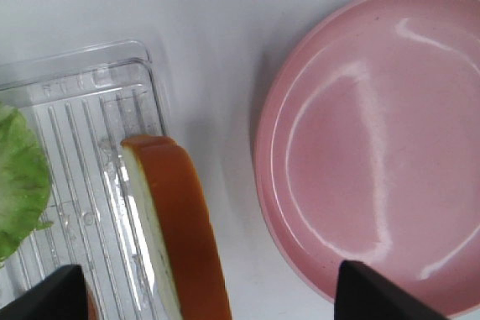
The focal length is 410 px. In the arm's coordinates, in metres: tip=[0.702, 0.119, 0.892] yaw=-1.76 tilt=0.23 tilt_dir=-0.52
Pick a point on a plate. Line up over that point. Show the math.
Plate: at (367, 161)
Spot straight below the gripper: (202, 261)
Offset right in the picture ≈ 0.121 m
Offset up in the picture ≈ 0.025 m
Picture right, in the arm's axes = (cos(yaw), sin(yaw)) = (cos(-1.76), sin(-1.76)) = (-0.188, -0.982)
Picture up, in the arm's axes = (-sin(yaw), cos(yaw)) = (0.982, -0.188)
Move = offset right × picture right + offset up × picture up = 0.121 × (-0.188, -0.982) + 0.025 × (0.982, -0.188) = (0.002, -0.124) m
New position = tip + move = (0.702, 0.119) + (0.002, -0.124) = (0.704, -0.005) m
Distance to move = √(0.002² + (-0.124)²) = 0.124 m
Lined up before moving (within 0.02 m)? 0.124 ≥ 0.02, so no
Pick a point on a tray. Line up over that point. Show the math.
Tray: at (87, 98)
Spot straight below the gripper: (202, 261)
Offset right in the picture ≈ -0.065 m
Offset up in the picture ≈ 0.062 m
Picture right, in the arm's axes = (cos(yaw), sin(yaw)) = (cos(-1.76), sin(-1.76)) = (-0.188, -0.982)
Picture up, in the arm's axes = (-sin(yaw), cos(yaw)) = (0.982, -0.188)
Move = offset right × picture right + offset up × picture up = -0.065 × (-0.188, -0.982) + 0.062 × (0.982, -0.188) = (0.073, 0.052) m
New position = tip + move = (0.702, 0.119) + (0.073, 0.052) = (0.775, 0.171) m
Distance to move = √(0.073² + 0.052²) = 0.090 m
Lined up before moving (within 0.02 m)? 0.090 ≥ 0.02, so no
